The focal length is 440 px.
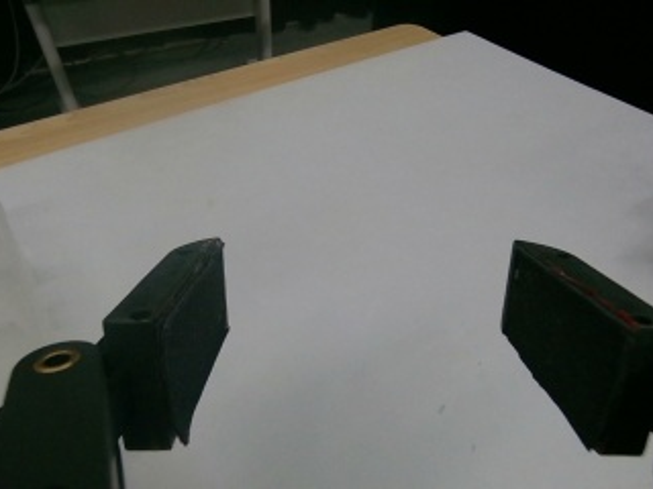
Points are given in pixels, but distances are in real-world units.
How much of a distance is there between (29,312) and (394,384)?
0.668 ft

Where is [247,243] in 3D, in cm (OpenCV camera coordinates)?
(-5.2, -0.1, 29.0)

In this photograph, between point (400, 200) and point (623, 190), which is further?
point (623, 190)

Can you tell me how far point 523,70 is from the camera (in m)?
0.496

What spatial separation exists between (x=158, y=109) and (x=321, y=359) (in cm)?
32.2

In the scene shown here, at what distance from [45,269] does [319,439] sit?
0.633 feet

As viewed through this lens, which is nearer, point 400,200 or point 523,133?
point 400,200

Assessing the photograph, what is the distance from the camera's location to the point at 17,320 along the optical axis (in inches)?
9.41

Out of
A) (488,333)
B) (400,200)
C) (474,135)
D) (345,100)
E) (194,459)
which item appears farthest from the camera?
(345,100)

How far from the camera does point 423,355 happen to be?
0.791 feet

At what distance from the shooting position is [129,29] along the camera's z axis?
4.633 feet

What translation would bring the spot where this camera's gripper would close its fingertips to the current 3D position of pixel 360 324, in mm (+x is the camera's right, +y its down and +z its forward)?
(10, 38, 139)

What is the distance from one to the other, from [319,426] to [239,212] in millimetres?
158

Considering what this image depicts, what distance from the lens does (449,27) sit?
3.458 ft

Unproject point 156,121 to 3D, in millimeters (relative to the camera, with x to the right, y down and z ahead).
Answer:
(-162, -117, 417)

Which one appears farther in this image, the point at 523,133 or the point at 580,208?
the point at 523,133

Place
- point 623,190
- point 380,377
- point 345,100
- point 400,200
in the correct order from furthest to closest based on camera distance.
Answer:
1. point 345,100
2. point 623,190
3. point 400,200
4. point 380,377

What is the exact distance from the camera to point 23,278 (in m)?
0.250

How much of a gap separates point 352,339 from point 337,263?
0.055 m

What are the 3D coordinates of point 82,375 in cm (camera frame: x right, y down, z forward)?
(-3.4, 1.8, 6.1)

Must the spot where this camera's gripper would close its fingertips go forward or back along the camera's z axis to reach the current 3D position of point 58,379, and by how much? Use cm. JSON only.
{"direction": "back", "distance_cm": 5.3}

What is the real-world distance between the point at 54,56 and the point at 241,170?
133.7 cm

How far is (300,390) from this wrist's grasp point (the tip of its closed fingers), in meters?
0.130

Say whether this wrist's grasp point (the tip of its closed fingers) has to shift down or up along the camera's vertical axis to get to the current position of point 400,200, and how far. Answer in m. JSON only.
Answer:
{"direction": "up", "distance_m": 0.040}

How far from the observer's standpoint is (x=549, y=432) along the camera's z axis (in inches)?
8.48

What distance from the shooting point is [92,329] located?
0.240 meters

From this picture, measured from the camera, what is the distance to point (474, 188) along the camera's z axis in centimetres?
34.3
